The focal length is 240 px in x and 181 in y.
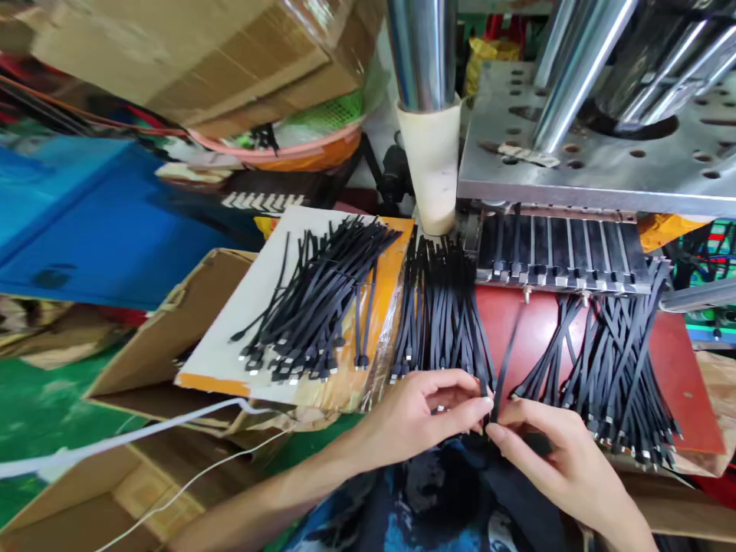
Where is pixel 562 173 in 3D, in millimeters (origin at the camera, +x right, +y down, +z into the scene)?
(142, -102, 141)

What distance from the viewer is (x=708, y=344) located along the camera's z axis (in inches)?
12.79

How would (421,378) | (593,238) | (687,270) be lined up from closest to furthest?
(421,378), (593,238), (687,270)

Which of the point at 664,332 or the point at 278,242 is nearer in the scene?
the point at 664,332

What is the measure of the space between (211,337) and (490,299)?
0.415 m

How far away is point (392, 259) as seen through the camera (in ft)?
1.338

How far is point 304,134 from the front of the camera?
1.852 ft

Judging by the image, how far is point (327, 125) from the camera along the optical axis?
0.550 metres

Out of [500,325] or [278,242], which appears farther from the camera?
[278,242]

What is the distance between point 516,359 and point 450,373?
5.97 inches

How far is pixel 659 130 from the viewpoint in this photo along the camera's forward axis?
0.157 meters

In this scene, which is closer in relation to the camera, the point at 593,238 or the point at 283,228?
the point at 593,238

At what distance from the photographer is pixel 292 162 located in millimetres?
582

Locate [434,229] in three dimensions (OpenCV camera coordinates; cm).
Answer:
(11.3, -10.3, 38.7)

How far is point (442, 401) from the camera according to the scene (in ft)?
0.766

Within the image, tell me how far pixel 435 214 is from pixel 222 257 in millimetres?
589

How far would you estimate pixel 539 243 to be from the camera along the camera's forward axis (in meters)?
0.253

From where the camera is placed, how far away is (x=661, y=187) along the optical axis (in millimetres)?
112

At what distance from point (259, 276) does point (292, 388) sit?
0.762 ft

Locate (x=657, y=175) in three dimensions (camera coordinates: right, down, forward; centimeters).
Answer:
(20.6, -9.8, 11.6)

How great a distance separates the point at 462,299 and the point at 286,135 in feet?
1.816

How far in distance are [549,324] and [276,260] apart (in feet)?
1.517

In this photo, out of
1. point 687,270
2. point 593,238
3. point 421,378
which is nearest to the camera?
point 421,378
